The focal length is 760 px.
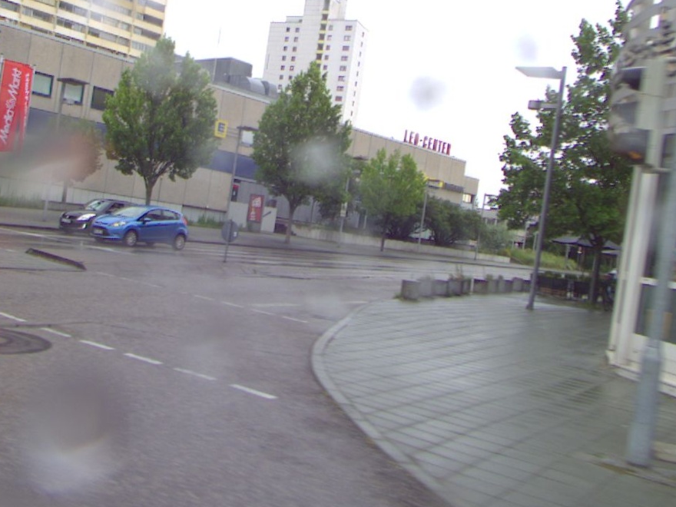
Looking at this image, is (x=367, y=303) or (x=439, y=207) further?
(x=439, y=207)

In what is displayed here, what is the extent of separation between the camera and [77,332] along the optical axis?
27.8ft

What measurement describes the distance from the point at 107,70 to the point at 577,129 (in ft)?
119

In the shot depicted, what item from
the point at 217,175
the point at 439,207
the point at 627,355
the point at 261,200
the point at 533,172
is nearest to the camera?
the point at 627,355

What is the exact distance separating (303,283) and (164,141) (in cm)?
2041

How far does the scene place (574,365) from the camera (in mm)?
11502

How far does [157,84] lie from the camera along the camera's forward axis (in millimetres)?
35909

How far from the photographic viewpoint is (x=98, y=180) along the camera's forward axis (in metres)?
52.1

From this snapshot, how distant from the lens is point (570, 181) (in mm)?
25924

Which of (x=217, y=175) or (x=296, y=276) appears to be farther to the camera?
(x=217, y=175)

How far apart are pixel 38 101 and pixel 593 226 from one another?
3684 cm

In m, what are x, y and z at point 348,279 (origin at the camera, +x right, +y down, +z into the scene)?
(0.24, 0.80, 25.13)

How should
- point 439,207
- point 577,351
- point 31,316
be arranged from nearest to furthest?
point 31,316
point 577,351
point 439,207

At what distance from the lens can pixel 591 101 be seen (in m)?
25.2

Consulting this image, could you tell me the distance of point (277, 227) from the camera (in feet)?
195

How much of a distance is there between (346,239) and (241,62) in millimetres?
21538

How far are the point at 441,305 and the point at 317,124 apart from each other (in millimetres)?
29862

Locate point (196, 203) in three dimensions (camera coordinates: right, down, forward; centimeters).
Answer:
(-1136, -378, 5900)

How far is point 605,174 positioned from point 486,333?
1404 cm

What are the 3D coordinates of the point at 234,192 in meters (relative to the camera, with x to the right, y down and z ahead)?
(-8.73, -4.91, 62.41)

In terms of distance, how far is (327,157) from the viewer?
4574 centimetres

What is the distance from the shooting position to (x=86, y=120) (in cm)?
4556
